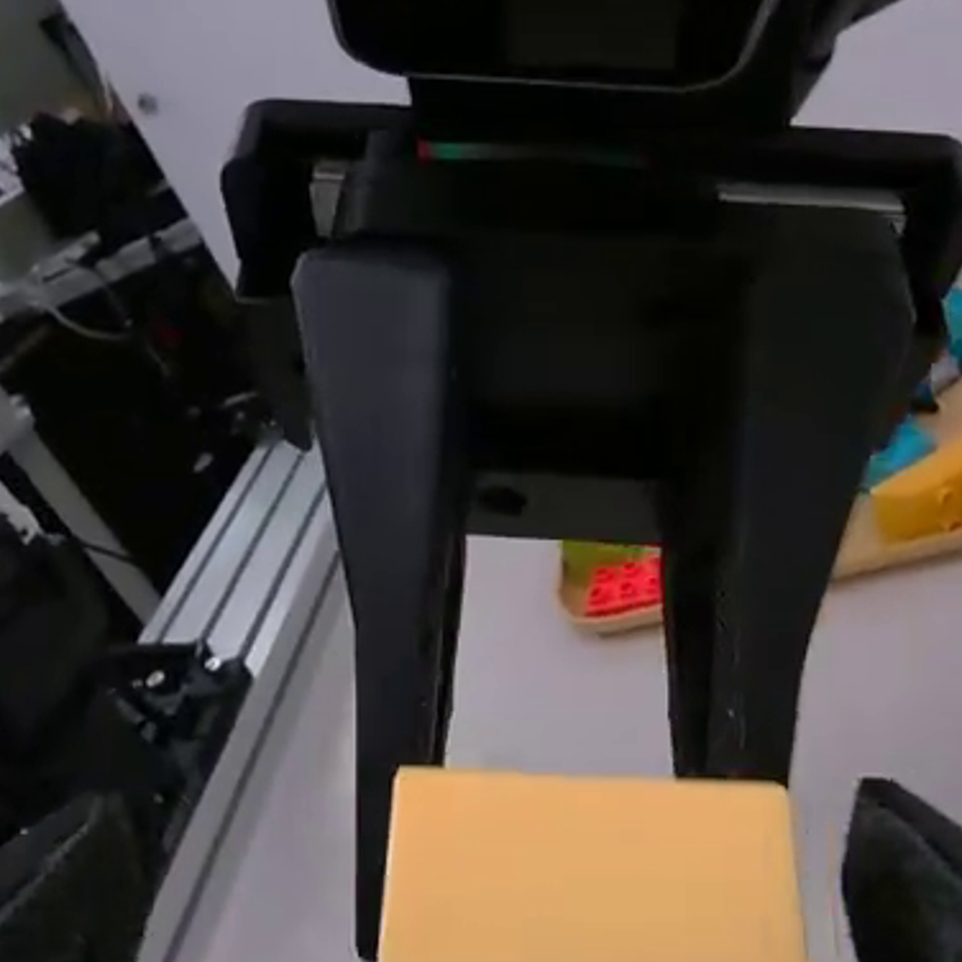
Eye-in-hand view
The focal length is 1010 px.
<question>distance left right from fingers to the light yellow block seen at 569,912 (millimetres)? No need to be exact.</question>
<answer>6 millimeters right</answer>
